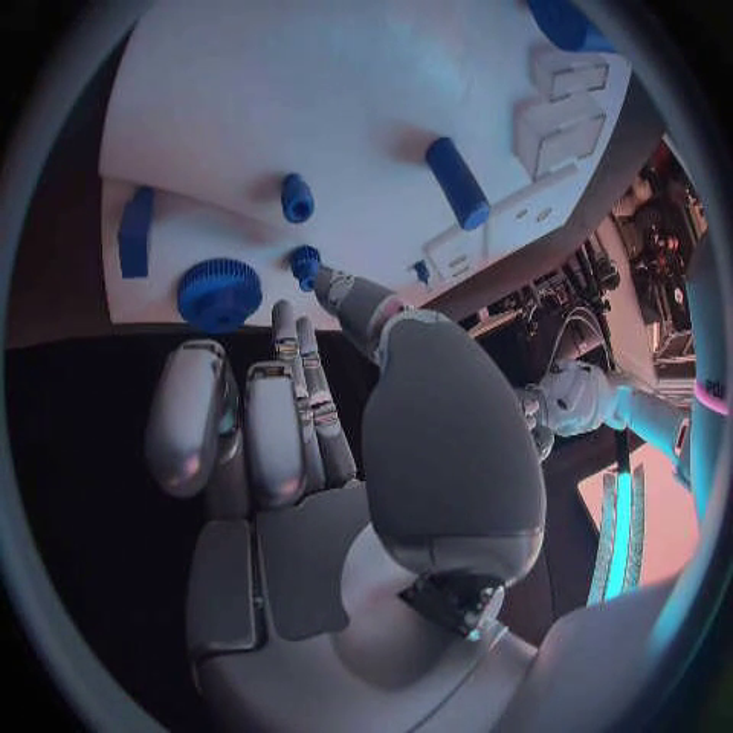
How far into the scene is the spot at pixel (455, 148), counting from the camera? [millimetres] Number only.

72

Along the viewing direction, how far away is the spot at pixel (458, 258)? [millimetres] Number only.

209

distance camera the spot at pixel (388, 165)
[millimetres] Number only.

82

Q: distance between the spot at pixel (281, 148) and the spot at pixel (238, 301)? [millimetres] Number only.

90

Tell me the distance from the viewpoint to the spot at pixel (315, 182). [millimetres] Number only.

78

